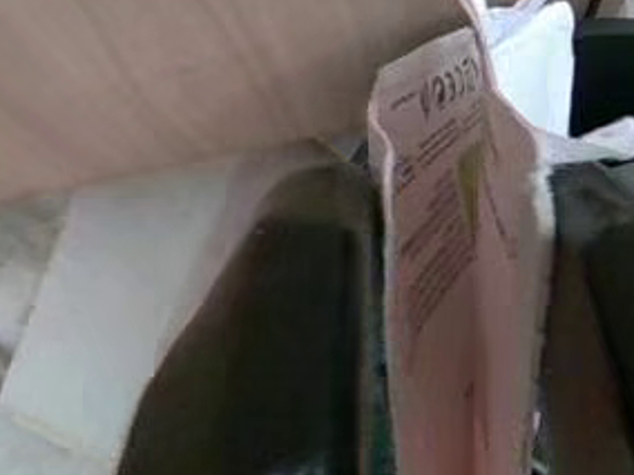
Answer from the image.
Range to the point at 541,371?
I'd estimate 0.087 meters.
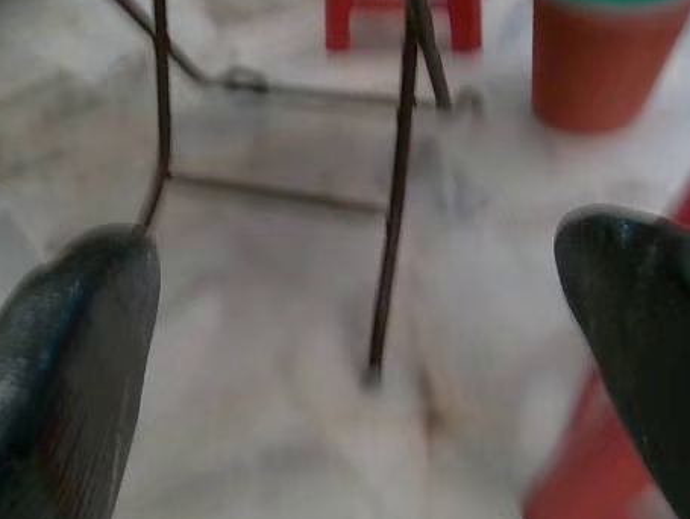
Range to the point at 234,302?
I'd estimate 0.942 meters.
